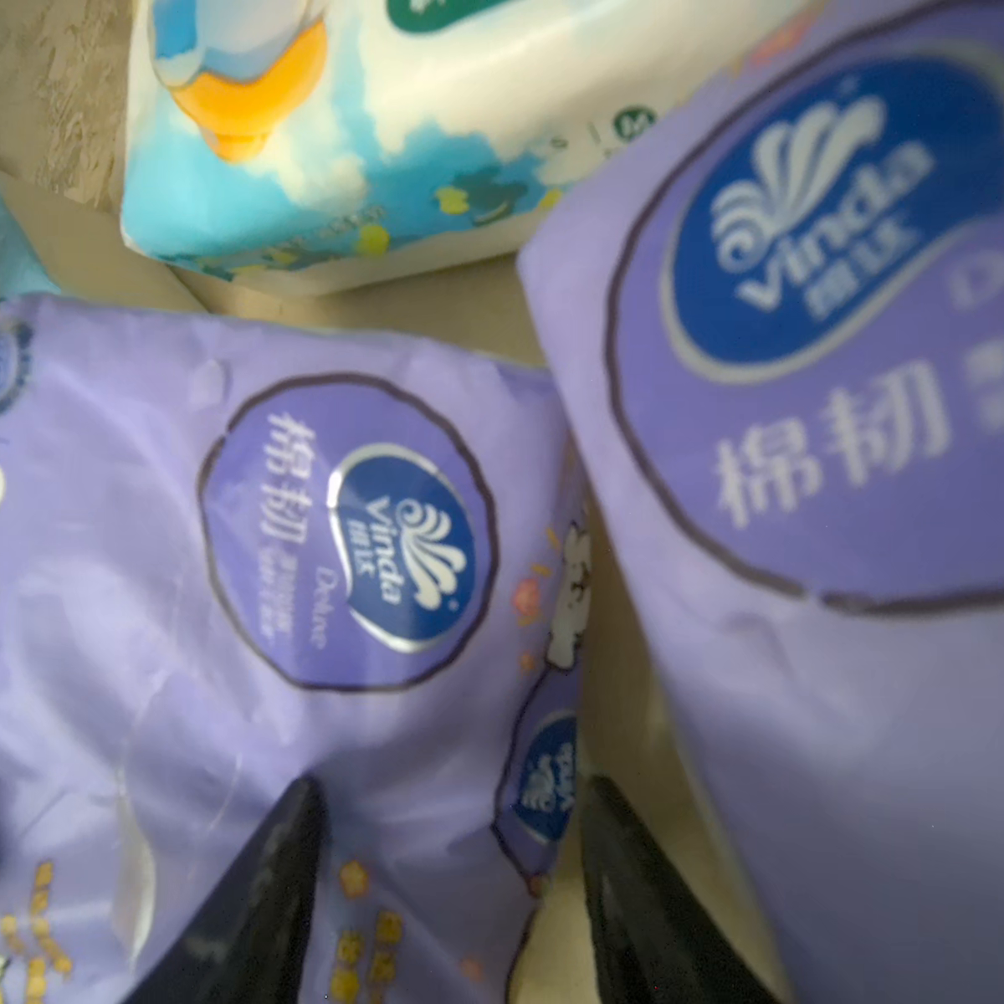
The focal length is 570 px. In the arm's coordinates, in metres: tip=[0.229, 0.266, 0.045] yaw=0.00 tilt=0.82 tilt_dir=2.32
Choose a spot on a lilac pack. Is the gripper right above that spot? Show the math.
Lilac pack: pixel (900, 301)
Going straight down, the gripper lands at: (457, 819)
Offset right in the image ≈ 0.062 m
Offset up in the image ≈ 0.060 m
Image right, in the arm's axes = (cos(yaw), sin(yaw)) = (cos(0.00), sin(0.00)) = (1.000, 0.000)
Image up, in the arm's axes = (-sin(yaw), cos(yaw)) = (0.000, 1.000)
Move = offset right × image right + offset up × image up = 0.062 × (1.000, 0.000) + 0.060 × (0.000, 1.000) = (0.062, 0.060) m
Target = tip + move = (0.229, 0.266) + (0.062, 0.060) = (0.291, 0.326) m
Distance to move = √(0.062² + 0.060²) = 0.086 m
Lined up (within 0.02 m)? 0.086 ≥ 0.02, so no
